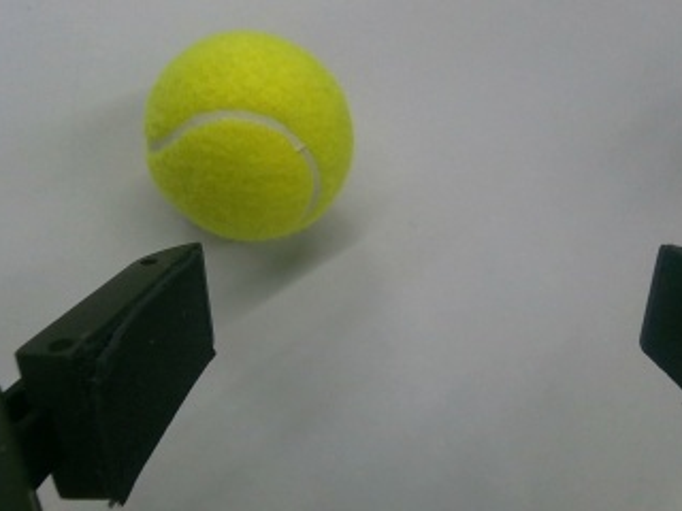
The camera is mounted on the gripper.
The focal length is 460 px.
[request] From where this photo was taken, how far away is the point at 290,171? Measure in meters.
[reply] 0.132
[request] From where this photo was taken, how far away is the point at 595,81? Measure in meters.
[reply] 0.262
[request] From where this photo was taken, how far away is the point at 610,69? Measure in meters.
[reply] 0.270
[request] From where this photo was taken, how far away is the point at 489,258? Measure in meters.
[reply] 0.196
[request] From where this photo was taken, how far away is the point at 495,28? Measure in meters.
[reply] 0.262
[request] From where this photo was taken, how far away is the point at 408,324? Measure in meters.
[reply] 0.176
